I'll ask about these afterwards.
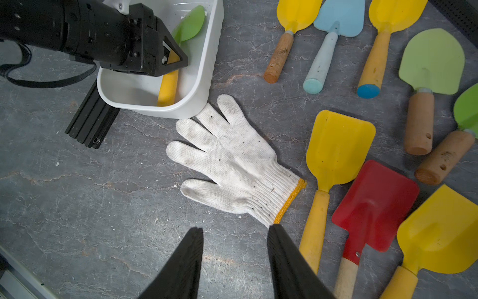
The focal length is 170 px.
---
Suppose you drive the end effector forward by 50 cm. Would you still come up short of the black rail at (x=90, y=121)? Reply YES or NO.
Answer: NO
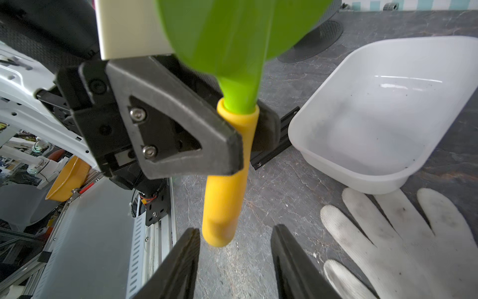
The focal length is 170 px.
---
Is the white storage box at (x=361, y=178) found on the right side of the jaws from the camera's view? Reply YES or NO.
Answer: YES
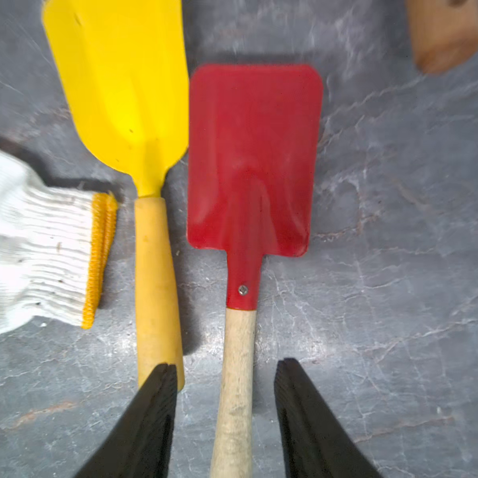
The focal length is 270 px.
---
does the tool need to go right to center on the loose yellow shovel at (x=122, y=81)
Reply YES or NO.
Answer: NO
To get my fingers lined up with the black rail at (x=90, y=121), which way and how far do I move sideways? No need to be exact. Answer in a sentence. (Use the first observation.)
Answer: It comes to 26 cm to the left.
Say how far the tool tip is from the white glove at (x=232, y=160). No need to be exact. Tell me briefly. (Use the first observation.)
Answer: Around 16 cm to the white glove at (x=232, y=160).
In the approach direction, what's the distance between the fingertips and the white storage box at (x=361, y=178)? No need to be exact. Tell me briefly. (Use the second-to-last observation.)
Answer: 10 cm in the pointing direction.
